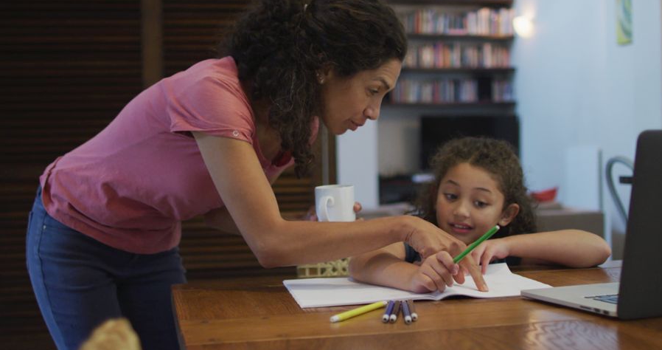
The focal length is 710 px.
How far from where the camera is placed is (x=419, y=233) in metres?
1.19

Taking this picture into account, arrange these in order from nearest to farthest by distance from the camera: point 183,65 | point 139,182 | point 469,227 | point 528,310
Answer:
point 528,310
point 139,182
point 469,227
point 183,65

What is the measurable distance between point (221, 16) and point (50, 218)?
217cm

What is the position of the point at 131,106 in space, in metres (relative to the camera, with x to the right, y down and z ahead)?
(-0.40, -0.14, 1.43)

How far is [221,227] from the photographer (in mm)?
1584

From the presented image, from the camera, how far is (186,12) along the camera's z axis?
3.43 metres

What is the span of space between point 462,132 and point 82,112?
440 centimetres

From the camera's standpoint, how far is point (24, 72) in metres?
3.37

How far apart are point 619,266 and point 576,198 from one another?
460 cm

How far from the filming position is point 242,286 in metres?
1.33

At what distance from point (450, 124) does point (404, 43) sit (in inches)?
233

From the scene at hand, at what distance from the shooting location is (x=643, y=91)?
4.31 m

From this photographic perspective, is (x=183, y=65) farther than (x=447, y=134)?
No

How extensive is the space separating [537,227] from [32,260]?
1.28m

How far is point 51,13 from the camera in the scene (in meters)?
3.39

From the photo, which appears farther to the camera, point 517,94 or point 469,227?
point 517,94

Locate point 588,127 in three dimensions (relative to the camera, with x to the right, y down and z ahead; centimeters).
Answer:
(219, -40, 596)

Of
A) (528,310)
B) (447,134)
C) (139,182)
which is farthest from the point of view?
(447,134)

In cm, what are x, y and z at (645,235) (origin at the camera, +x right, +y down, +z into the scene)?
(39, 8, 88)

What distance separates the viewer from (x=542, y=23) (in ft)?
22.1

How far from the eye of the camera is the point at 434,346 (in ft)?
2.67

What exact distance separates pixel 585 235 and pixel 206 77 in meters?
0.87

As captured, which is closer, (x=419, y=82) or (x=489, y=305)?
(x=489, y=305)
